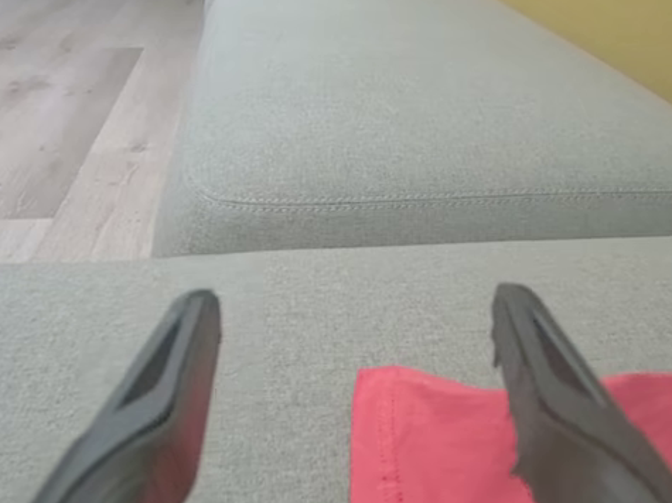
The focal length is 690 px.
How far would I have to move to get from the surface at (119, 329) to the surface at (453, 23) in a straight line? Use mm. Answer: Around 807 mm, point to point.
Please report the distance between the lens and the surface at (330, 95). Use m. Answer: The depth is 0.691 m.
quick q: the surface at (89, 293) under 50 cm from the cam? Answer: yep
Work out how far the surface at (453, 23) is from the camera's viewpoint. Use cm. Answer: About 99.7 cm from the camera.
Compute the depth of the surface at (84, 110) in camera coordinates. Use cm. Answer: 175.0 cm or so.
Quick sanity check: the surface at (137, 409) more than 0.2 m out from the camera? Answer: nope
